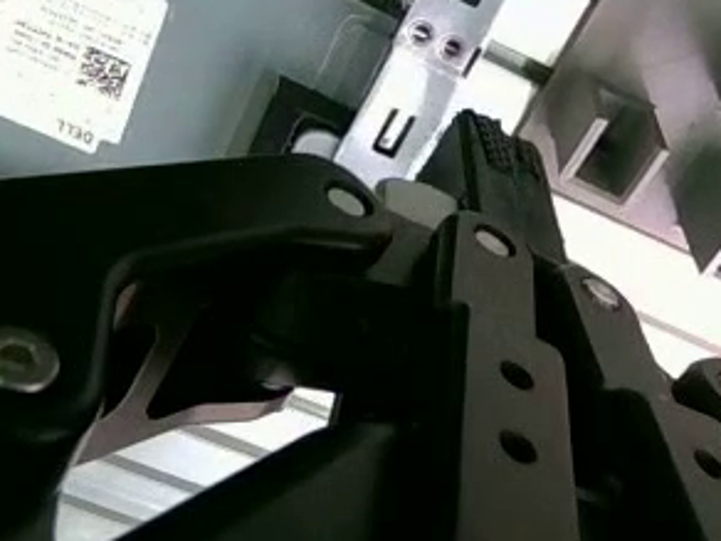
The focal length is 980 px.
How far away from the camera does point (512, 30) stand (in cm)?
36.6

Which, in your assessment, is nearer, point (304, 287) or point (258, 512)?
point (258, 512)

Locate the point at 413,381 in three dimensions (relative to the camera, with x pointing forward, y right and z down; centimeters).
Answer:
(10.7, 0.6, 1.2)

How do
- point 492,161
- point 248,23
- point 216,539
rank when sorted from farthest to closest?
point 248,23 → point 492,161 → point 216,539

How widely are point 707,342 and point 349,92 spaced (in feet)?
0.944

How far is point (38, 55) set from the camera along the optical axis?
0.215m

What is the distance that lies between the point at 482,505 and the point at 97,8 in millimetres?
166

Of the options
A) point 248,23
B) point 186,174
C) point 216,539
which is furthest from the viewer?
point 248,23

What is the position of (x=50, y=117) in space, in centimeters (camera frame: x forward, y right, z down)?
(22.4, -7.0, -3.5)

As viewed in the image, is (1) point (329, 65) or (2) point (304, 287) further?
(1) point (329, 65)

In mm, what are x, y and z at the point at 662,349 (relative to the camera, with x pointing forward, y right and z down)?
(442, 139, 36)

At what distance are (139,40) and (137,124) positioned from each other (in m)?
0.020

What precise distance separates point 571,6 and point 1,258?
0.309 metres

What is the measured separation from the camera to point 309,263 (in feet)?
0.355

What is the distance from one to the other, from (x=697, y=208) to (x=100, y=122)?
0.251 metres

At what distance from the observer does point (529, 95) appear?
379 mm

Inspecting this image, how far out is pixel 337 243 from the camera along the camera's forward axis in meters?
0.109

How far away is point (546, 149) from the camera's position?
0.386 meters

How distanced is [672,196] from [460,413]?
334 millimetres

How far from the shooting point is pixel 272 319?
0.363 feet

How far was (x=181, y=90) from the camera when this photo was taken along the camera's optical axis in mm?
217

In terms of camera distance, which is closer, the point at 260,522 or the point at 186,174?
the point at 260,522

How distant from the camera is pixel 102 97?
0.220 metres
